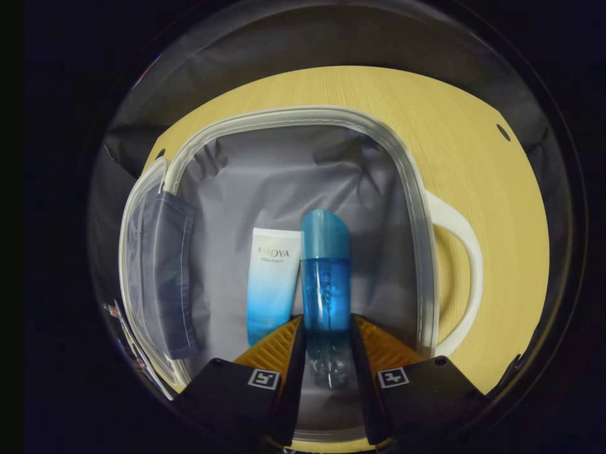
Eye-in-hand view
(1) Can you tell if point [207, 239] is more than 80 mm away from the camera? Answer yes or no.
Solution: Yes.
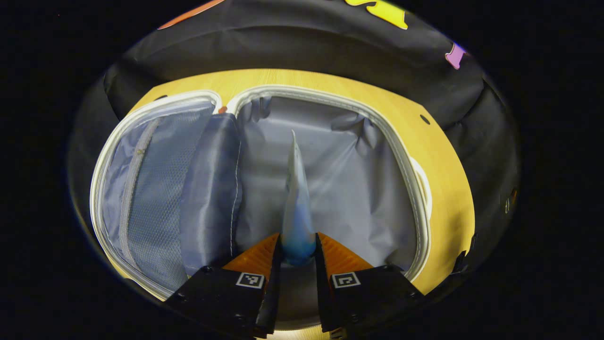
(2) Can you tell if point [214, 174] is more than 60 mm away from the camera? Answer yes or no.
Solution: Yes.
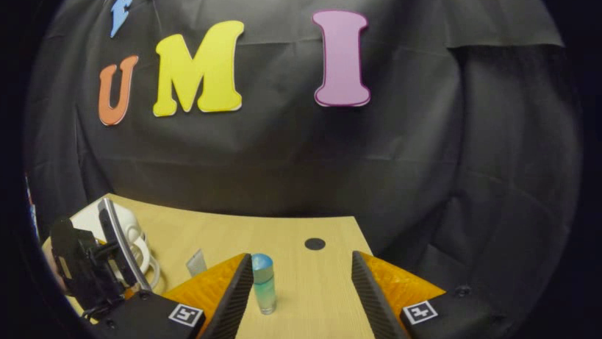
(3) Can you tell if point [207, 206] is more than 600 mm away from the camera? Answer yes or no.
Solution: Yes.
